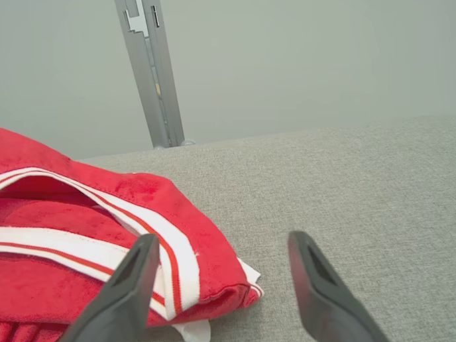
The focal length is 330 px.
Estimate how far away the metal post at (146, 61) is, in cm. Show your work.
Physical size ≈ 7.6 cm
Endpoints: (131, 64), (170, 57)
Size in the image = √((170 − 131)² + (64 − 57)²) = 40 px
Depth = focal length × physical size ÷ size in the image = 330 × 7.6 ÷ 40 = 62.7 cm
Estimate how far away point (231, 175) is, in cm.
32.3
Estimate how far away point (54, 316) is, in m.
0.166
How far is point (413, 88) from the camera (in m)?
0.685
